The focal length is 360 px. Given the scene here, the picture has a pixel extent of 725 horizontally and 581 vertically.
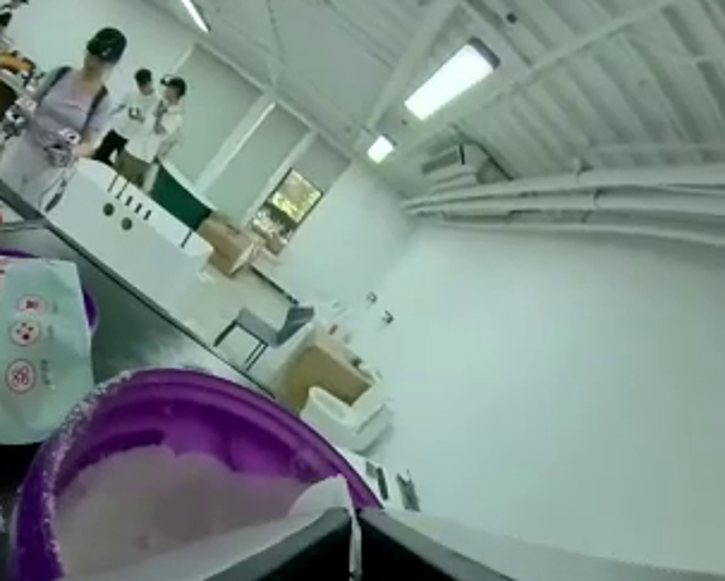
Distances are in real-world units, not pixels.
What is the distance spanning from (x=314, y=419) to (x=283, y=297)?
2.833m

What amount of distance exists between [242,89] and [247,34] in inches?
28.03

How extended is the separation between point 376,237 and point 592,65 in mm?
3616

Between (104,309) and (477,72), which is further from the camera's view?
(477,72)

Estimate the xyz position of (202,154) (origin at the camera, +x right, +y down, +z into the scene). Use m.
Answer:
(-2.138, -1.886, 4.528)

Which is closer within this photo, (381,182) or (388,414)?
(388,414)

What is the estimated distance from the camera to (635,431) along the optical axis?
1.219 meters

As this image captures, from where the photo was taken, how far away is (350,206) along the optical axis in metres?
4.867

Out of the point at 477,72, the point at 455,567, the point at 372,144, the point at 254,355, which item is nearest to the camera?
the point at 455,567

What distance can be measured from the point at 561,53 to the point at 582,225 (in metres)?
1.145

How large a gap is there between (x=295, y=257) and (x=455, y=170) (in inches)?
96.58

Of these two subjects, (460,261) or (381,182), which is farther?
(381,182)

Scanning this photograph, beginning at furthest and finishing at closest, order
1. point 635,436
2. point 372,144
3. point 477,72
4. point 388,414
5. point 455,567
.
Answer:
point 372,144 > point 388,414 > point 477,72 > point 635,436 > point 455,567

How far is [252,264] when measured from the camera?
16.393 feet

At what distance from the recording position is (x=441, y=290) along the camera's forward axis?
363.1 cm

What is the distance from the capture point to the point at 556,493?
4.288ft

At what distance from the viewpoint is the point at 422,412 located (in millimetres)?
2500

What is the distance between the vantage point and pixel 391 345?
3.716 meters

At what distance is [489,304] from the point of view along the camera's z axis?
9.130ft

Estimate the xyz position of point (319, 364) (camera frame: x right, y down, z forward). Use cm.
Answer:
(-35.4, 60.9, 288.9)

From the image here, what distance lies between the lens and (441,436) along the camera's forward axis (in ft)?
7.087

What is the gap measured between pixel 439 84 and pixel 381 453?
255.5 centimetres

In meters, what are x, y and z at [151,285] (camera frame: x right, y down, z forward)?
(-1.726, -0.068, 2.701)
